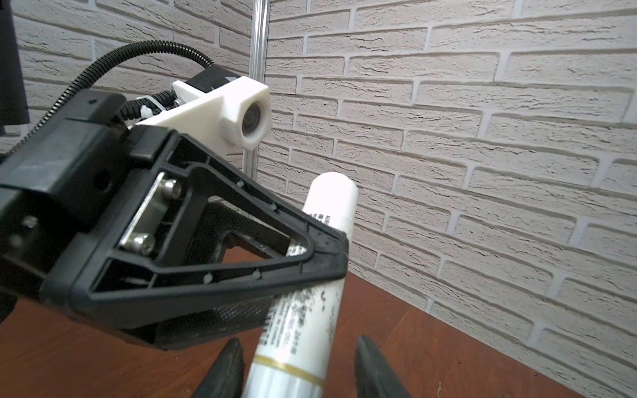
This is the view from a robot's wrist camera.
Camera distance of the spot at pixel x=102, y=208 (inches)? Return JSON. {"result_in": 3.2}
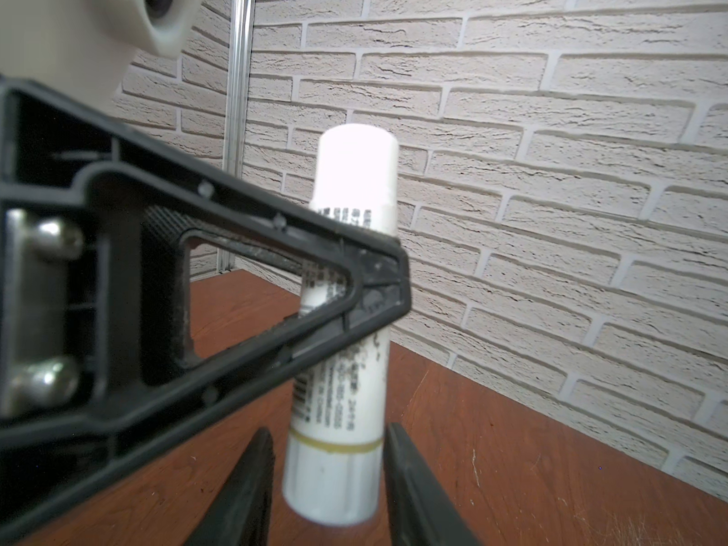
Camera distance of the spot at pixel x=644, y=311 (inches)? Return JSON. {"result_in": 19.1}
